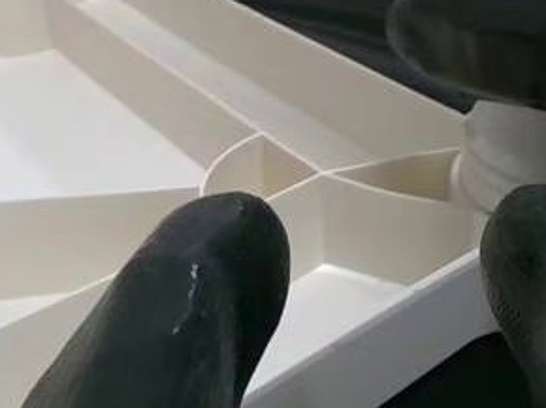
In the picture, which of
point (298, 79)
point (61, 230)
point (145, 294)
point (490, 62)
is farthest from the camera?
point (298, 79)

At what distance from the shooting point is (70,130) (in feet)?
0.97

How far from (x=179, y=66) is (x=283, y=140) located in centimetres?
8.2

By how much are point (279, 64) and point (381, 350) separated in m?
0.16

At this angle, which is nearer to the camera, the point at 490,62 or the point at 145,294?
the point at 145,294

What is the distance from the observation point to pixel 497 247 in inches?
3.64

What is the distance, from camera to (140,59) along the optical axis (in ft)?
0.96

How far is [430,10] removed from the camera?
15.9cm

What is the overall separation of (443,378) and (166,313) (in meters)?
0.13

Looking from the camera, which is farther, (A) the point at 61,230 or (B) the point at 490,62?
(A) the point at 61,230

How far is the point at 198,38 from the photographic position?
355mm

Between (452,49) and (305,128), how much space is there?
136 millimetres

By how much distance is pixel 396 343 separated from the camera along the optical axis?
0.569 ft

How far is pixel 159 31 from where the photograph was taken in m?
0.38

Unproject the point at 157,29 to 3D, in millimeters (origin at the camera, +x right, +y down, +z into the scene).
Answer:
(-56, -86, 381)

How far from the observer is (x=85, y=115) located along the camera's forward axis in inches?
12.01

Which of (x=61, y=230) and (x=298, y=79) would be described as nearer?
(x=61, y=230)

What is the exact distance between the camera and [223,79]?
330 millimetres

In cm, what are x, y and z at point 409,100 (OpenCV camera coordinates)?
(4.4, -3.3, 24.5)

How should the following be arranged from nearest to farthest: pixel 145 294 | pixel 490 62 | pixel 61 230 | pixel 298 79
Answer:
pixel 145 294, pixel 490 62, pixel 61 230, pixel 298 79

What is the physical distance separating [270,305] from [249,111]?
220 millimetres

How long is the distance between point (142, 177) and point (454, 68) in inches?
5.31

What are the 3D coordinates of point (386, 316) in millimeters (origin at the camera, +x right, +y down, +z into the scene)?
(25, 24, 167)
